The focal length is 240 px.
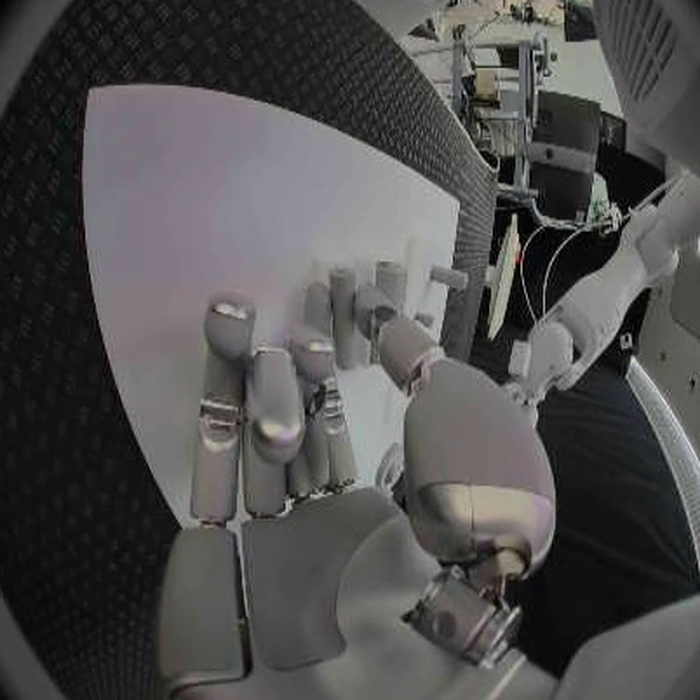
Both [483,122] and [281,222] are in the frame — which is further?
[483,122]

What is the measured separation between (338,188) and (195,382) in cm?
11.8

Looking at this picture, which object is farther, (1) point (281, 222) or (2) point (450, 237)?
(2) point (450, 237)

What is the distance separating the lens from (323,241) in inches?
5.28

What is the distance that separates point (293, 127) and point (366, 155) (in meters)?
0.061

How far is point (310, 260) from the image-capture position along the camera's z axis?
5.16 inches

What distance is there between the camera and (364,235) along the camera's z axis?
160 mm

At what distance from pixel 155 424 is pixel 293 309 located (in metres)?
0.087

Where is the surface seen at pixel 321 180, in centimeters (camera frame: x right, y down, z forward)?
(-1.7, -7.8, 12.0)

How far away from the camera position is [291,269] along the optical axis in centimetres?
12.3

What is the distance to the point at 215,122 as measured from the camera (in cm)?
7.1

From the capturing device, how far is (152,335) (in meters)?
0.077

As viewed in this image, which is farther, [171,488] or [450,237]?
[450,237]

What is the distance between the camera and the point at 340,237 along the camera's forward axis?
0.143 m

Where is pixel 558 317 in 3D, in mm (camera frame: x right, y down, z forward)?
(373, -48, 317)

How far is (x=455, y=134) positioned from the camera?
9.71 inches

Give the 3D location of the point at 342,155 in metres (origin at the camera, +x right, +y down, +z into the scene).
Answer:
(-0.006, -0.096, 0.126)

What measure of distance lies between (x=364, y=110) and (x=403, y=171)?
0.061 m

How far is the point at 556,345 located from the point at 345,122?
402 millimetres

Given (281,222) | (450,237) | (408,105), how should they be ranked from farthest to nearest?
1. (450,237)
2. (408,105)
3. (281,222)

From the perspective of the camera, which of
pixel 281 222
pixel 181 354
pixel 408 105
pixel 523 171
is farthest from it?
pixel 523 171

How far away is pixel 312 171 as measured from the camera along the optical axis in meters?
0.114

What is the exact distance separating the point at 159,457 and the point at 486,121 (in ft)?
5.001
